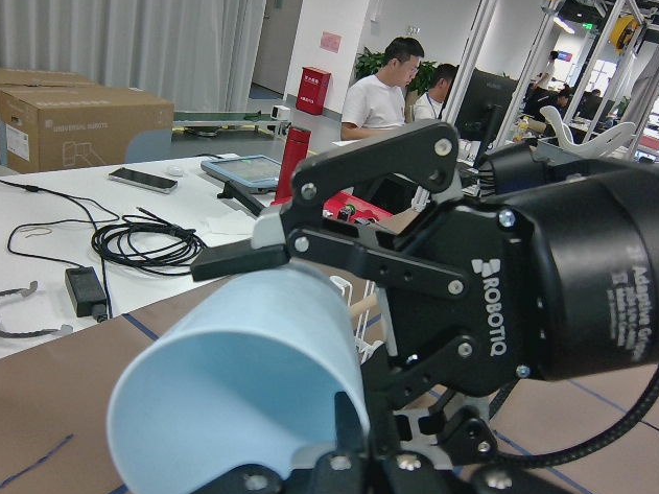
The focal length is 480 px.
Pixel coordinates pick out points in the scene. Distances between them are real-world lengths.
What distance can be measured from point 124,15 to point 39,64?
2.365 ft

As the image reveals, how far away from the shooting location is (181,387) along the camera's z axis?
0.583ft

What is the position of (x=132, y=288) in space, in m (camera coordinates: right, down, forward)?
(-0.360, 0.076, 0.886)

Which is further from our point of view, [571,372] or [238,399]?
[238,399]

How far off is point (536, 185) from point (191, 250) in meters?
0.900

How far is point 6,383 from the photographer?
1.787ft

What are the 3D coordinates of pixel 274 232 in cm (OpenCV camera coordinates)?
(-2.1, -0.6, 18.2)

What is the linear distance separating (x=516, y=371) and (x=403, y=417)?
54mm

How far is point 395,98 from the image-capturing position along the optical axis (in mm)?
2767

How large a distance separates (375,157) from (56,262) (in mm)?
901

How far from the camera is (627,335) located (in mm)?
161

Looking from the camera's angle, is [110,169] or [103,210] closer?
[103,210]

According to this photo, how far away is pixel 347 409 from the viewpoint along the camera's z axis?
5.68 inches

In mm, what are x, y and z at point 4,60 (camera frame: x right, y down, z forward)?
(-2040, -1175, 3036)

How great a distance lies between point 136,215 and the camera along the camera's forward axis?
113.4 centimetres

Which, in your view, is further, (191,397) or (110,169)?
(110,169)

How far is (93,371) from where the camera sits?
59.4cm

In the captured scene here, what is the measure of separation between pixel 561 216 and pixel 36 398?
1.899 feet

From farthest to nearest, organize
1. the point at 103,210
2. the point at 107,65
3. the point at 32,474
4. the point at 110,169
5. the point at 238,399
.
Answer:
the point at 107,65, the point at 110,169, the point at 103,210, the point at 32,474, the point at 238,399

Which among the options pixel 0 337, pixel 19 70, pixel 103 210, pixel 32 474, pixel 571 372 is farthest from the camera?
pixel 19 70

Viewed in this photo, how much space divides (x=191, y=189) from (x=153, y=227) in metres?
0.293

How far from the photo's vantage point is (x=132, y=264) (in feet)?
3.090

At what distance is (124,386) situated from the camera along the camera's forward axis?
0.155m
